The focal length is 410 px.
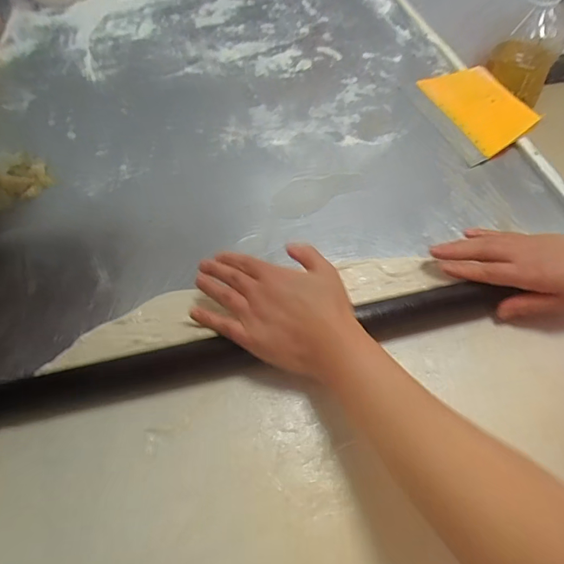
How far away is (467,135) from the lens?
0.564m

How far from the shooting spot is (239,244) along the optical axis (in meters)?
0.477

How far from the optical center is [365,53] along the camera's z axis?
70.0 cm

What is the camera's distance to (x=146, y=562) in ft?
0.999

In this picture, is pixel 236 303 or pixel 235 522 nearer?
pixel 235 522

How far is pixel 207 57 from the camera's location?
0.688m

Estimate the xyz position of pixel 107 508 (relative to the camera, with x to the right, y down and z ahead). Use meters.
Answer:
(-0.138, 0.179, 0.324)

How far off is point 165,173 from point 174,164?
0.063 feet

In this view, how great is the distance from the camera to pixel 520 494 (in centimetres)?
22.9

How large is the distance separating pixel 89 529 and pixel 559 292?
0.449 metres

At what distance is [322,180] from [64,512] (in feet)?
1.419

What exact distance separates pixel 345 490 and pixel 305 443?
0.157ft

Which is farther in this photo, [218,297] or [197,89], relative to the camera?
[197,89]

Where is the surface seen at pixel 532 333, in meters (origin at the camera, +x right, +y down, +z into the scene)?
(0.247, 0.051, 0.402)

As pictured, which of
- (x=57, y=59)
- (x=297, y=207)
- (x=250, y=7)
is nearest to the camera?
(x=297, y=207)

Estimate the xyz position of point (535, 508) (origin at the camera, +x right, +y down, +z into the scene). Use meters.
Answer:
(0.137, 0.123, 0.222)

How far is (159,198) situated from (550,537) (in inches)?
18.55

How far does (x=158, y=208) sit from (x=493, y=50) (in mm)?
1789

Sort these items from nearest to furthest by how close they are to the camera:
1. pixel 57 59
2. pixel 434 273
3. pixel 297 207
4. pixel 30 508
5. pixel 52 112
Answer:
pixel 30 508 < pixel 434 273 < pixel 297 207 < pixel 52 112 < pixel 57 59

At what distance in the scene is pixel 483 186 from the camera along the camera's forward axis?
1.691ft

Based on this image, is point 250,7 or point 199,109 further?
point 250,7

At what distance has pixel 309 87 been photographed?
25.22 inches

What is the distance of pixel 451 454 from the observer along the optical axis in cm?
25.4
